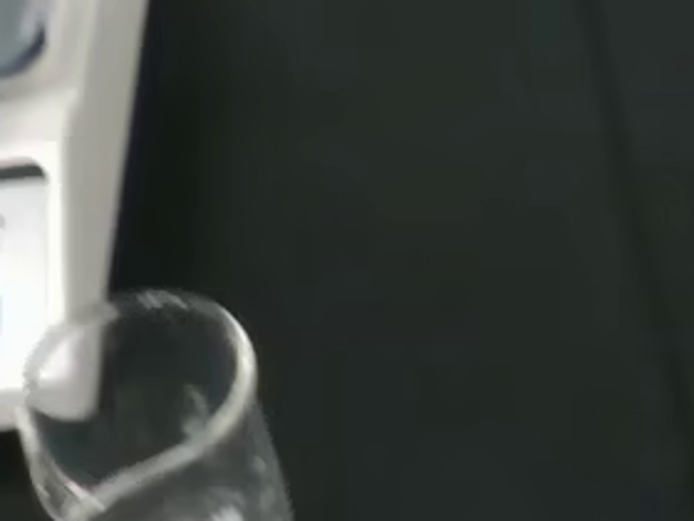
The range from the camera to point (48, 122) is 17.2 inches.
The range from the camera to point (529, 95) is 19.6 inches.
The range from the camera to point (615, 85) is 19.5 inches.
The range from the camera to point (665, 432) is 15.8 inches.
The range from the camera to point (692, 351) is 16.5 inches.
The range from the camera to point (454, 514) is 15.4 inches.
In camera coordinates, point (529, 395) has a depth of 16.3 inches.
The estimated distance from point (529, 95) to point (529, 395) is 4.8 inches.
